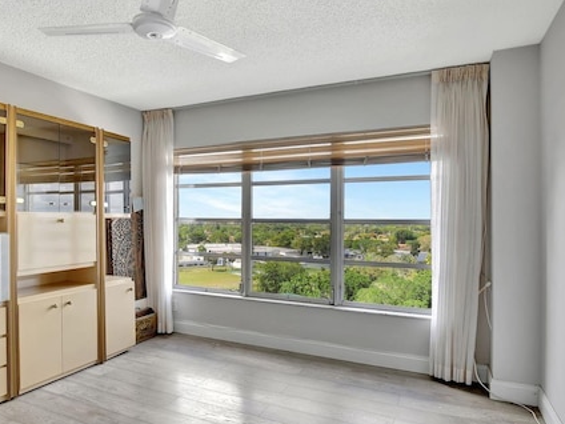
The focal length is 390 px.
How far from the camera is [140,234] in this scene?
15.0 ft

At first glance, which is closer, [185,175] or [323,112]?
[323,112]

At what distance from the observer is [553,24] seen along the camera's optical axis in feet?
9.33

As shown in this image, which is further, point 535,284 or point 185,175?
point 185,175

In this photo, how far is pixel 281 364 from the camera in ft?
12.1

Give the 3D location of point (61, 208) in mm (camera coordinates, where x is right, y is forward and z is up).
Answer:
(-1981, 3286, 30)

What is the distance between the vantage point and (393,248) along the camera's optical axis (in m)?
3.92

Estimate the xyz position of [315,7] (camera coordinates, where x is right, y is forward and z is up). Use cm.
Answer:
(18, 251, 124)

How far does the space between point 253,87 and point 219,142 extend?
0.77 meters

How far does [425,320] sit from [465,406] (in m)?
0.79

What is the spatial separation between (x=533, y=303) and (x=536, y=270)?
0.25 metres

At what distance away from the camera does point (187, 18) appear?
2544mm

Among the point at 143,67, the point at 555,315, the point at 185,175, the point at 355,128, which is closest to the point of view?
the point at 555,315

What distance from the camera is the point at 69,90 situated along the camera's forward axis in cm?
375

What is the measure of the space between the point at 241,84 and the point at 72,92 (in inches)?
67.1

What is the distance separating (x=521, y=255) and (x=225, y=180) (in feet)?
9.62

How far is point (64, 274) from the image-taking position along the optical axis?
3736mm

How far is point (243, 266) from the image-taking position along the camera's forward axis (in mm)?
4467

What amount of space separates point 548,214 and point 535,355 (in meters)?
1.09

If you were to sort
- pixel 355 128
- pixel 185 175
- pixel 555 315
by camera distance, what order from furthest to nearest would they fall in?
pixel 185 175, pixel 355 128, pixel 555 315

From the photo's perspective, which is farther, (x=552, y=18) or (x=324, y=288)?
(x=324, y=288)

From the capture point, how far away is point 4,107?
2.82 meters

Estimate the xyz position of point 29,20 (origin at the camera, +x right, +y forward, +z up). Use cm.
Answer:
(-166, 246, 125)
